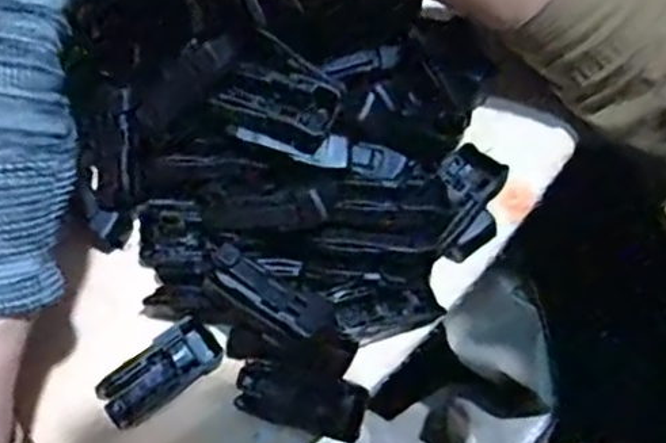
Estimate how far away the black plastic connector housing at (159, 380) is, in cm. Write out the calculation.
Edges: (105, 413), (213, 334)
True size ≈ 5.0 cm
Apparent size = √((213 − 105)² + (413 − 334)²) = 134 px
Focal length ≈ 770 px
Distance = focal length × true size / apparent size = 770 × 5.0 / 134 = 28.7 cm
